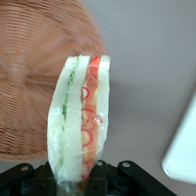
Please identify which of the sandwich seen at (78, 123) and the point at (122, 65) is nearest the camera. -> The sandwich seen at (78, 123) and the point at (122, 65) differ in depth, and the closer of them is the sandwich seen at (78, 123).
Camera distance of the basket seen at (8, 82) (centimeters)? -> The basket seen at (8, 82) has a depth from the camera of 26.9 cm.
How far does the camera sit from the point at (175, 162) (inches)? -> Along the camera's viewing axis, the point at (175, 162) is 13.6 in out.
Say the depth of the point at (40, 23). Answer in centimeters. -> From the viewpoint of this photo, the point at (40, 23) is 24.3 cm away.
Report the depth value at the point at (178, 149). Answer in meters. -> The point at (178, 149) has a depth from the camera of 0.337 m.
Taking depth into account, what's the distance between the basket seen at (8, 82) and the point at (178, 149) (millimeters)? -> As the crow flies, the basket seen at (8, 82) to the point at (178, 149) is 358 mm.
